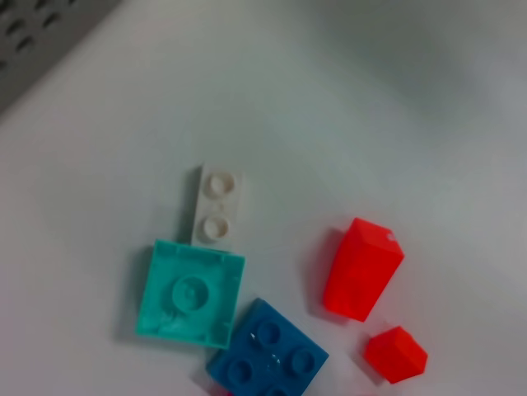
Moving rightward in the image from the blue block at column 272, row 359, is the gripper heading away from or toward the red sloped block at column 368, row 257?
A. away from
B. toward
B
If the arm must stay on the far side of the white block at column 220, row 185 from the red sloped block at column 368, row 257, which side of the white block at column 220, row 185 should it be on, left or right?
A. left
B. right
A
